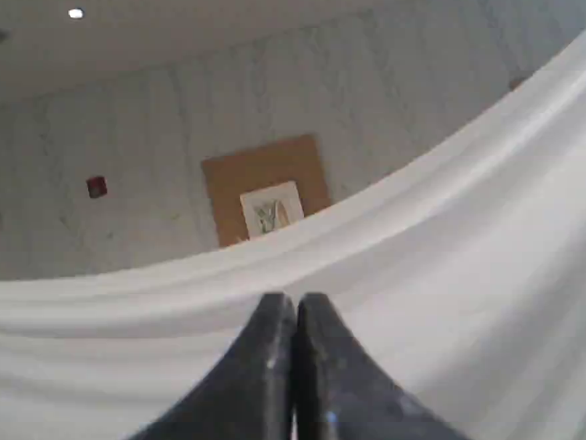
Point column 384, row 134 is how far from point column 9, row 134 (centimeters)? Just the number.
285.1
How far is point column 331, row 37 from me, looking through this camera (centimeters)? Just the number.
460.9
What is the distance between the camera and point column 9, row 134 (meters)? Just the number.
4.637
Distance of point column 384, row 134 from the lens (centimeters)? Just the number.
449.6
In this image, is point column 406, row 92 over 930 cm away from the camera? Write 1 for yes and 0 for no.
0
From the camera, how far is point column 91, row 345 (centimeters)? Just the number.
119.4
